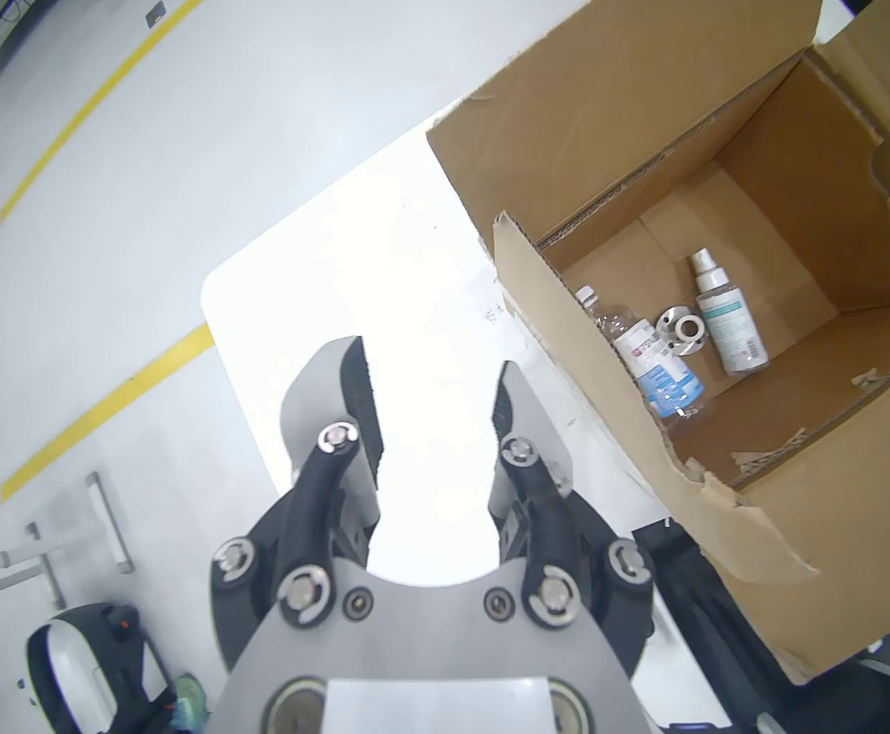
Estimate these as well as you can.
What size is the small white spray bottle along its longest edge? -> 13.8 centimeters
distance from camera to the box? -> 22.3 centimeters
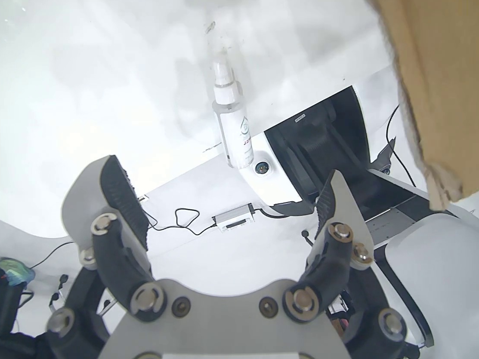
What size is the bottle along its longest edge? -> 14.0 centimeters
distance from camera to the bottle? -> 23.1 centimeters
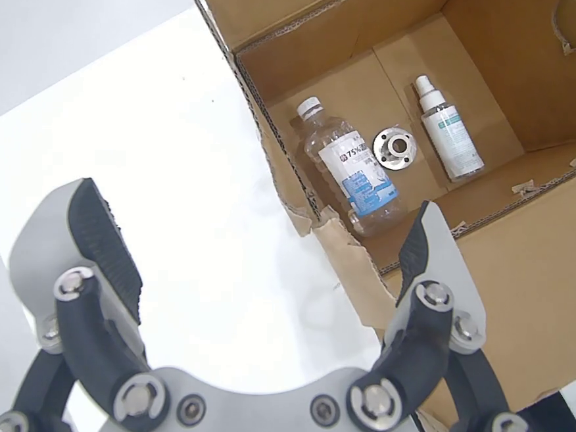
distance from camera to the small white spray bottle? -> 37.9 centimeters
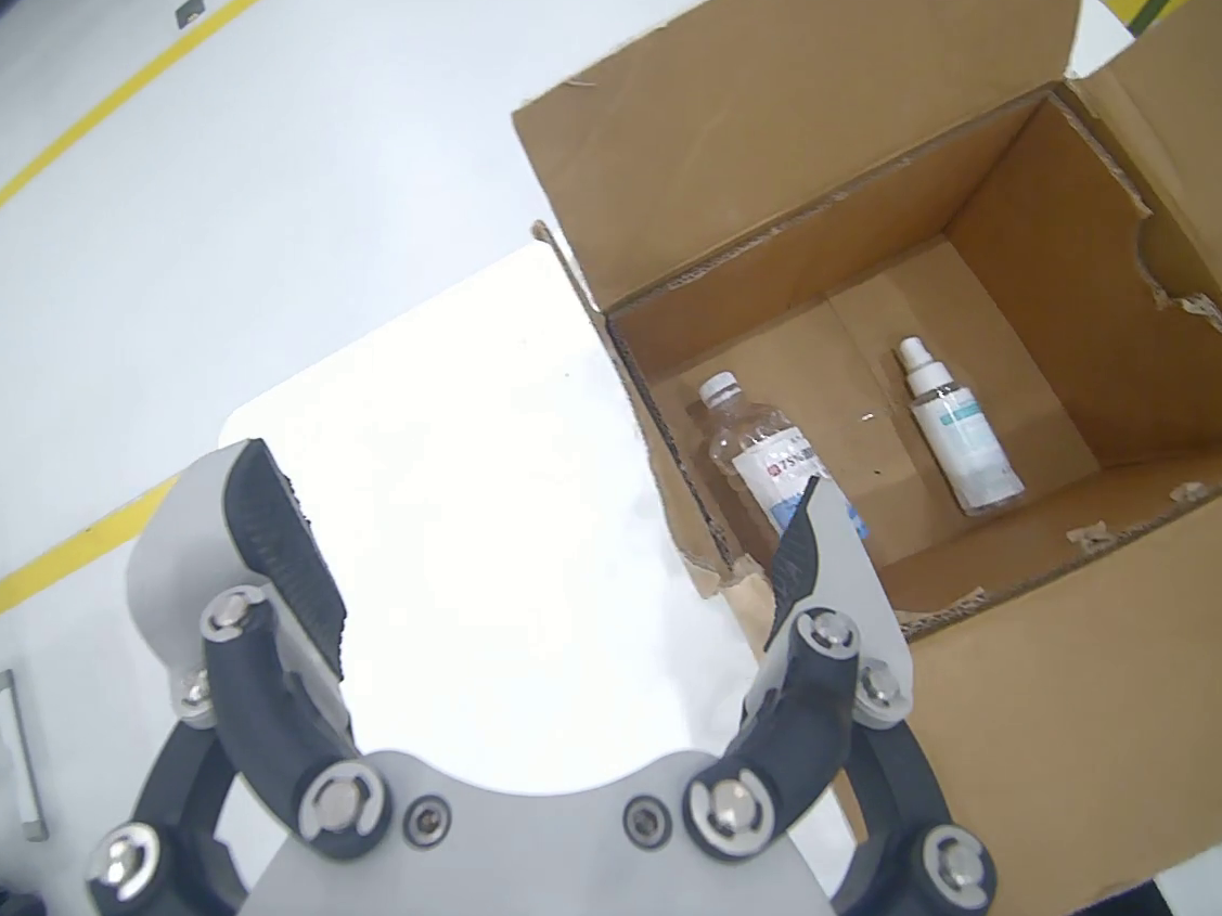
distance from camera to the box? -> 27.7 centimeters
